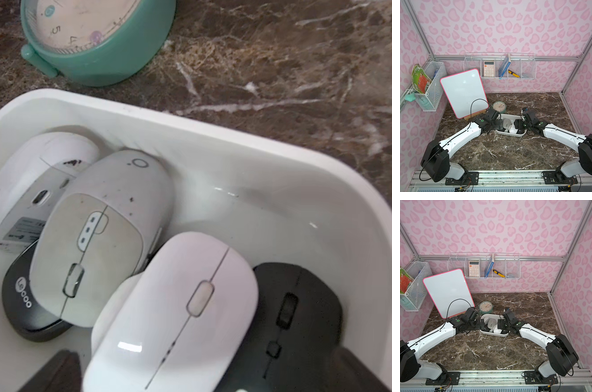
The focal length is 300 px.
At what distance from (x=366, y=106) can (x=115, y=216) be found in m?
0.169

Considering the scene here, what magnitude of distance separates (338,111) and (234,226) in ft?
0.320

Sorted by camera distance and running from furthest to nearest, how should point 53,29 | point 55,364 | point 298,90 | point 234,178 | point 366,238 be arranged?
point 53,29, point 298,90, point 234,178, point 366,238, point 55,364

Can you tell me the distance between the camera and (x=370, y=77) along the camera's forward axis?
0.635 ft

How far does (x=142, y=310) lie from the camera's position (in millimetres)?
144

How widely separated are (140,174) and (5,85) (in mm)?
210

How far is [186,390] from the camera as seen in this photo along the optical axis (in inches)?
5.47

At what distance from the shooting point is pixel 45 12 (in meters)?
0.243

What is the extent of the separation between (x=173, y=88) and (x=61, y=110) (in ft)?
0.283

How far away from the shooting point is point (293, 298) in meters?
0.159

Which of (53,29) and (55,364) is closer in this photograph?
(55,364)

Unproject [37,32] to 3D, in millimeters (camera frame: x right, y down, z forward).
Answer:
(-126, -121, 239)

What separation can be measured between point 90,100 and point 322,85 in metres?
0.150

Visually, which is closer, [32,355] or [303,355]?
[303,355]

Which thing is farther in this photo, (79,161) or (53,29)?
(53,29)

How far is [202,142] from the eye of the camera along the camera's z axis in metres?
0.157

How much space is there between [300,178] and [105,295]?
0.391ft

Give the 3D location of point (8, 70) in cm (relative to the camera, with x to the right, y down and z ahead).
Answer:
(-18.5, -11.6, 29.8)

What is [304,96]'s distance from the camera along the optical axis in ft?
0.669

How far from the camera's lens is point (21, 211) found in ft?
0.639

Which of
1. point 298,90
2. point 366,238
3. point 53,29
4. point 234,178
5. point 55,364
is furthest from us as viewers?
point 53,29

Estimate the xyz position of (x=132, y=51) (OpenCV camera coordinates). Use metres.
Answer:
(-0.049, -0.103, 0.231)

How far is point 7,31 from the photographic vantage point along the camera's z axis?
309 mm
